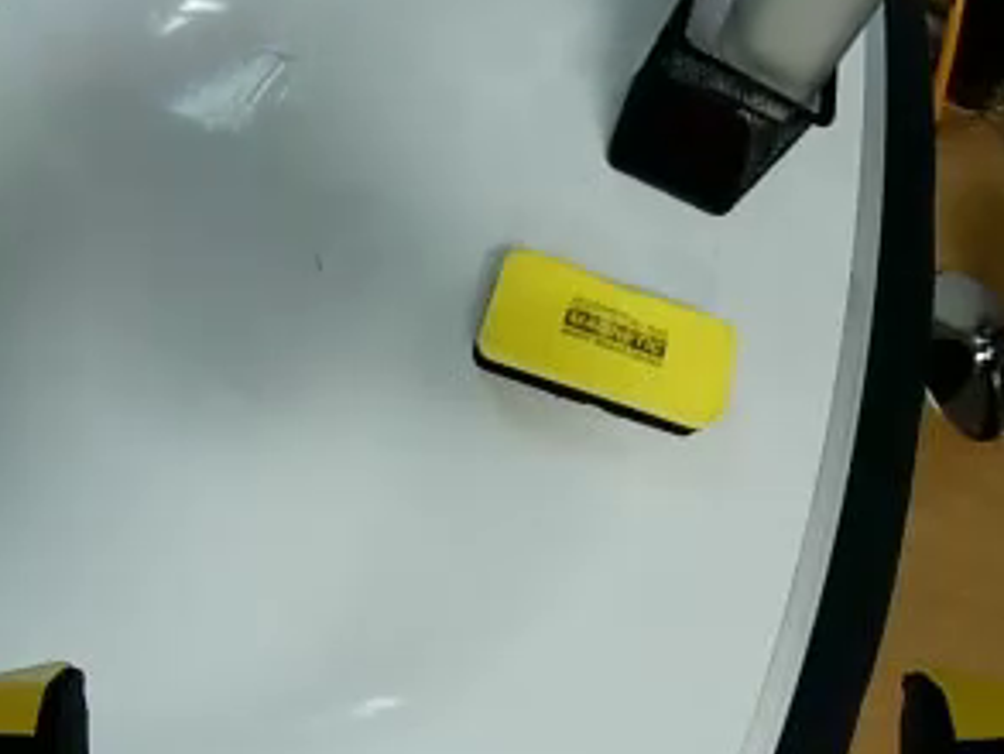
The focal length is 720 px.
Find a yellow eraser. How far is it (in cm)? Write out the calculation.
Location: (570, 334)
Edge pixels: (491, 304), (727, 387)
Size in pixels = sqrt((727 - 491)^2 + (387 - 304)^2) = 250 px
Actual size ≈ 10.8 cm
Depth = focal length * actual size / size in pixels = 720 * 10.8 / 250 = 31.1 cm
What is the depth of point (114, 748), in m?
0.243
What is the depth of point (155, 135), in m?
0.328
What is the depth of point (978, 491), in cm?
122.6
